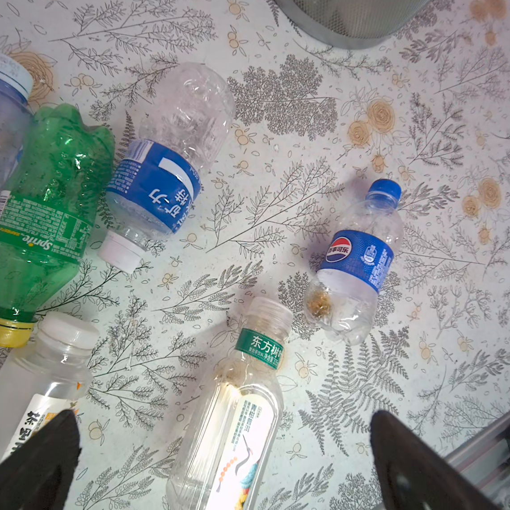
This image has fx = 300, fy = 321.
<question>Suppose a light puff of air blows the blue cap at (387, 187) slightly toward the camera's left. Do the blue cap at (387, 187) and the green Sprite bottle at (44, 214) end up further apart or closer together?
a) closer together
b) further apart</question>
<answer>a) closer together</answer>
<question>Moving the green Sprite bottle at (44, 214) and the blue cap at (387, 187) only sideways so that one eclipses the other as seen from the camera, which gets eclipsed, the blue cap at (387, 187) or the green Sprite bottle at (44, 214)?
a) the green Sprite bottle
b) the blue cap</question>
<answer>b) the blue cap</answer>
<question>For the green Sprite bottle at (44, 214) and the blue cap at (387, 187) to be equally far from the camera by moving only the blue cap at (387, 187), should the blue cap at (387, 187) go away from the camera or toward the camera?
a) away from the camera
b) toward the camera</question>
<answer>b) toward the camera</answer>
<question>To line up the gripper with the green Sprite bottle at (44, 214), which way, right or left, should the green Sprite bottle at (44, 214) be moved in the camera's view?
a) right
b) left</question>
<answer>a) right</answer>
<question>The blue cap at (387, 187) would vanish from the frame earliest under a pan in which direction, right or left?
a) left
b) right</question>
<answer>a) left</answer>
